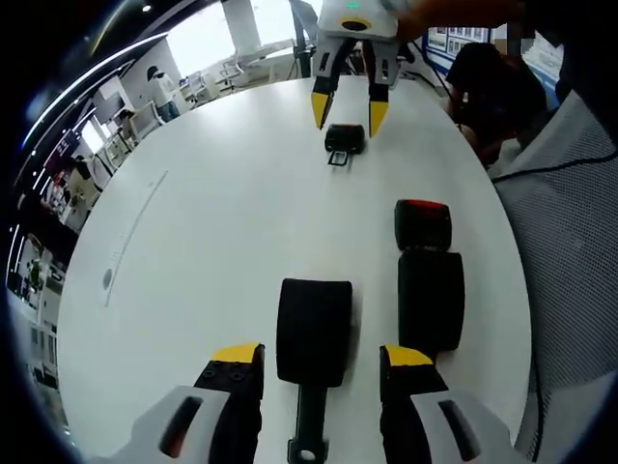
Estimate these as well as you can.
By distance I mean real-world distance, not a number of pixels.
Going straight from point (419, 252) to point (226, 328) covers 17 centimeters.
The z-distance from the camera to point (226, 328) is 16 centimeters.
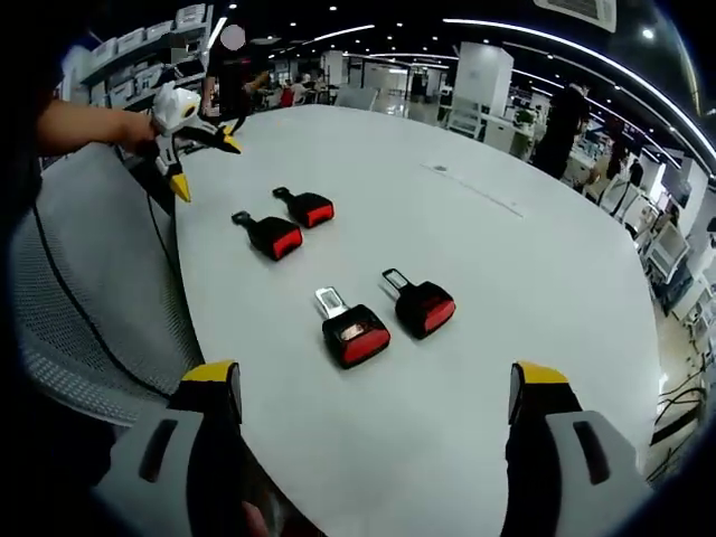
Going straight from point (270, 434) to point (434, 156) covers 80 centimeters.
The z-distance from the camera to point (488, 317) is 25 centimeters.
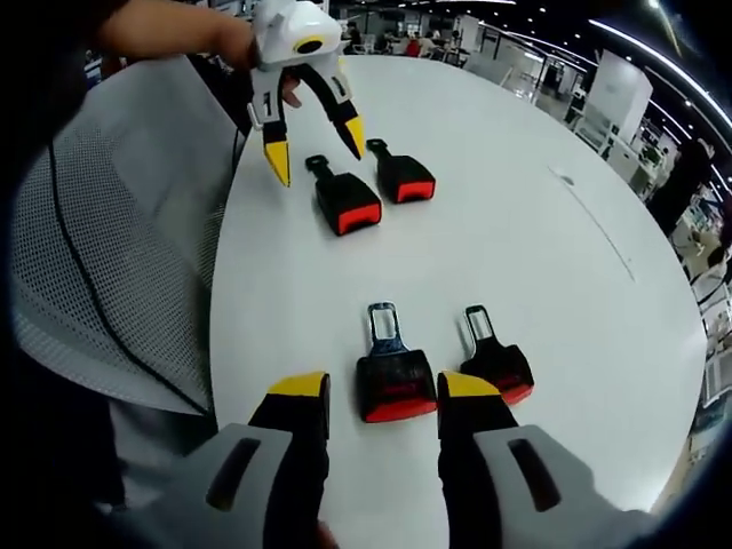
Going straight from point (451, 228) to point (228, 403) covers 28 centimeters.
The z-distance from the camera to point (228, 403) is 14 centimeters.
